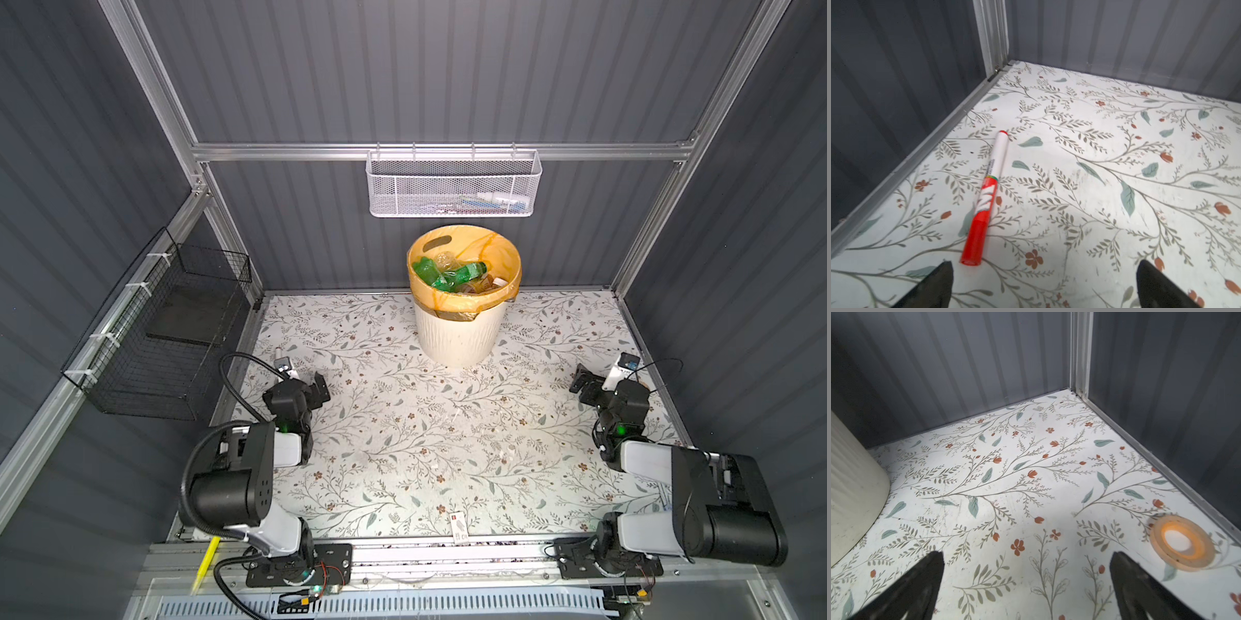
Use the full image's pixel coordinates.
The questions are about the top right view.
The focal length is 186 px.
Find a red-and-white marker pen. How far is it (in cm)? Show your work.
Location: (986, 198)
Edges: (969, 265), (1007, 132)
Size in the image = sqrt((1007 - 969)^2 + (265 - 132)^2) = 138 px
Physical size: about 14.1 cm
Depth = focal length * physical size / size in the image = 186 * 14.1 / 138 = 19.0 cm
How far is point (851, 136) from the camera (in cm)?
20.2
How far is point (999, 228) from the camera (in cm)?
17.2
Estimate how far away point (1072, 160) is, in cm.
22.7
